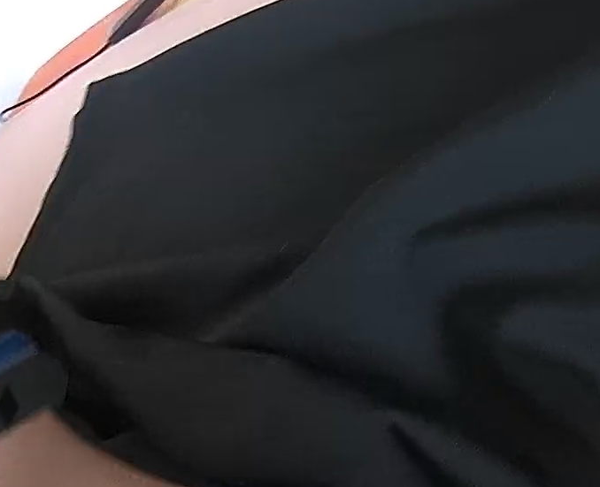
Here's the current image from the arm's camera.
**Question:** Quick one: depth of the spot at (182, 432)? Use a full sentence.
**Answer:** The range from the camera to the spot at (182, 432) is 0.118 meters.

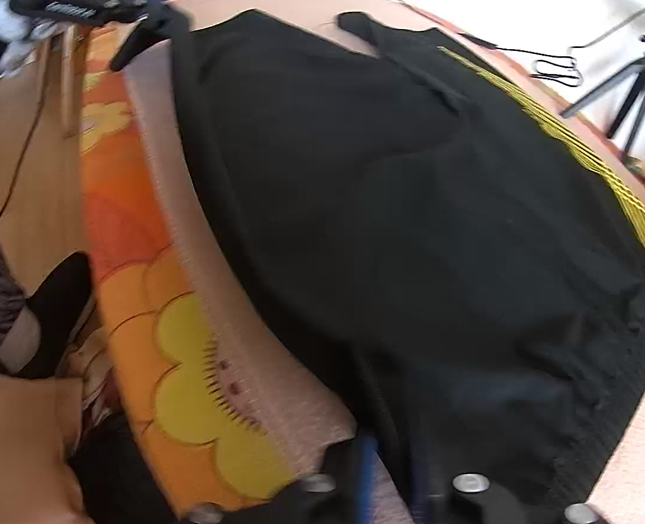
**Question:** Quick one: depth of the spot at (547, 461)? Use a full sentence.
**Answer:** The range from the camera to the spot at (547, 461) is 0.109 meters.

